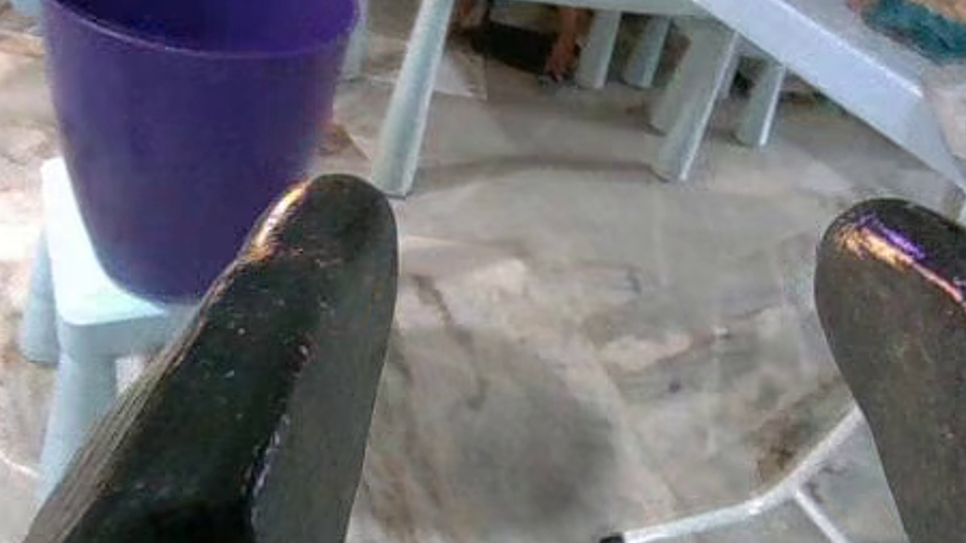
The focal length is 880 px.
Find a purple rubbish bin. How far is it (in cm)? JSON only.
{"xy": [222, 5], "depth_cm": 92.1}
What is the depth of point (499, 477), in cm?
113.7
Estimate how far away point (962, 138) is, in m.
0.545
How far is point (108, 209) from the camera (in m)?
0.801
